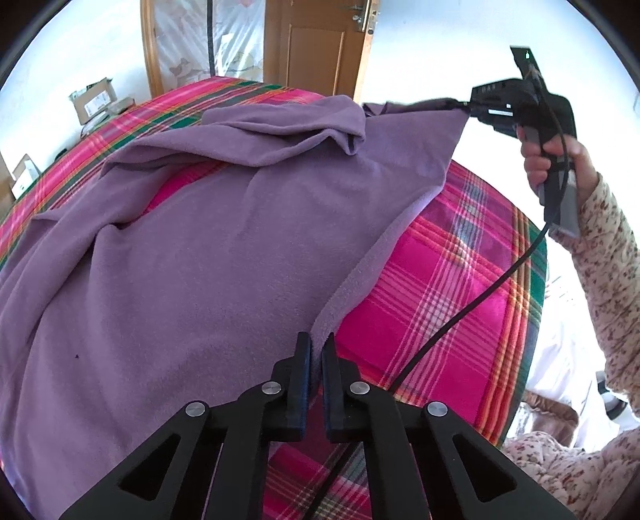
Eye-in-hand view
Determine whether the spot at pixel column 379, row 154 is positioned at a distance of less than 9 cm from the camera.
No.
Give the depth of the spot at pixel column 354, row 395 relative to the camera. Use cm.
~7.5 cm.
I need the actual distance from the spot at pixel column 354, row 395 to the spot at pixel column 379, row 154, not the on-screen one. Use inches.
~8.8 in.
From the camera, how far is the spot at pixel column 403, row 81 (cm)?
~76.4 cm.
